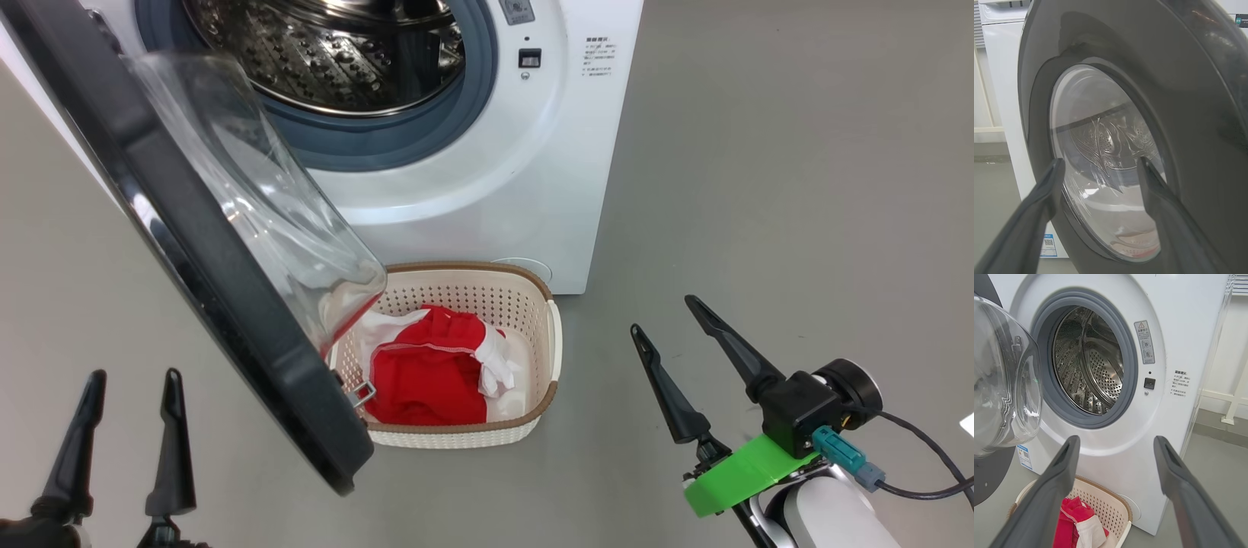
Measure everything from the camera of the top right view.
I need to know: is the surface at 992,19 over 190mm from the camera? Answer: Yes
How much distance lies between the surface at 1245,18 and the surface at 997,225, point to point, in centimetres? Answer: Approximately 101.8cm.
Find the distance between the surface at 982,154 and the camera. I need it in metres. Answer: Looks like 1.163m.
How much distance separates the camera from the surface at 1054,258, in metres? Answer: I'd say 0.611m.
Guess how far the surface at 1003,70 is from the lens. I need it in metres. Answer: The camera is 0.380m from the surface at 1003,70.
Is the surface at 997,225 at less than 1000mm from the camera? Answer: Yes
